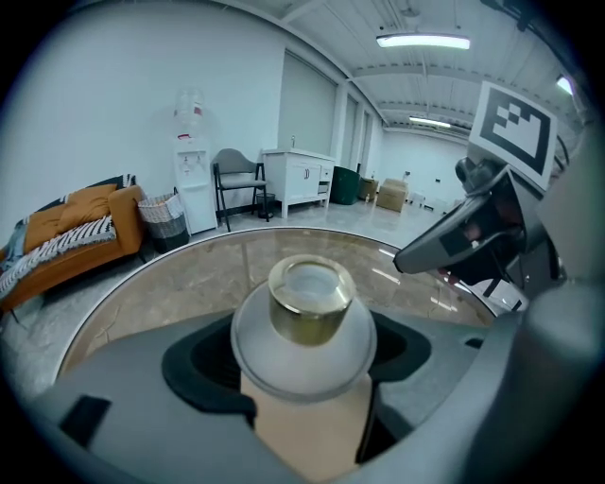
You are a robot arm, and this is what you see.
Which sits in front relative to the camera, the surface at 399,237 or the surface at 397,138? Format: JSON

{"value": "surface at 399,237"}

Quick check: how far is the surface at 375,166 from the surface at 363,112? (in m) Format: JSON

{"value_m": 2.1}

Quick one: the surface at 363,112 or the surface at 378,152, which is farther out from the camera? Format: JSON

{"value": "surface at 378,152"}

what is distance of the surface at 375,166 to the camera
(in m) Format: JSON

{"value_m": 4.5}

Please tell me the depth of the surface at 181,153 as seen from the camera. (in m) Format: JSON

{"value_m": 0.8}

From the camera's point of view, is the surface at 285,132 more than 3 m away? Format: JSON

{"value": false}

